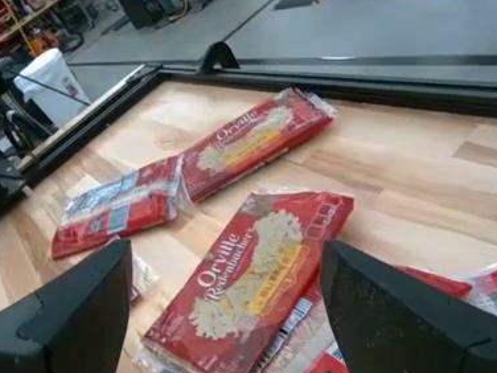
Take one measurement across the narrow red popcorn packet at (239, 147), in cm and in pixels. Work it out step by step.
Actual size ~ 17.2 cm
Edge pixels: (184, 180), (321, 100)
Size in the image = sqrt((321 - 184)**2 + (180 - 100)**2) = 159 px
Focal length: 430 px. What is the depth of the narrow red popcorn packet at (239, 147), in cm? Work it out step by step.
Distance = focal length * actual size / size in the image = 430 * 17.2 / 159 = 46.5 cm
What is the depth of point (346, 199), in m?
0.33
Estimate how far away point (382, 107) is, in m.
0.42
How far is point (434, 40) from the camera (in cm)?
236.9
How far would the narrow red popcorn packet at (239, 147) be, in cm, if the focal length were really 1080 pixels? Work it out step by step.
Distance = focal length * actual size / size in the image = 1080 * 17.2 / 159 = 116.8 cm
